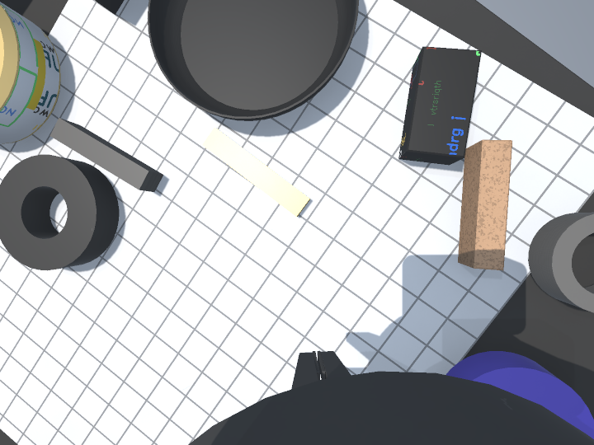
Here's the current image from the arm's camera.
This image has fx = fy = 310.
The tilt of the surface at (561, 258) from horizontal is 0°.
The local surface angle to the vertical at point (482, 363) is 0°.
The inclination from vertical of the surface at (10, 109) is 0°.
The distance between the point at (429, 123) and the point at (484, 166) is 3 centimetres.
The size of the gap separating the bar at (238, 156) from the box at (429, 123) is 6 centimetres.
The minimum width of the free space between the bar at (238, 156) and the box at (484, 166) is 8 centimetres.
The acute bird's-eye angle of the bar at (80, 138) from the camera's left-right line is 30°.
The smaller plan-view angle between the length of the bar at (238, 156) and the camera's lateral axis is 37°.
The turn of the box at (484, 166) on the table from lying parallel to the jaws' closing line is 85°.
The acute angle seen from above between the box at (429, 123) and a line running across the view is 82°.
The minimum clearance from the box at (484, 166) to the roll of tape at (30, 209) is 21 centimetres.
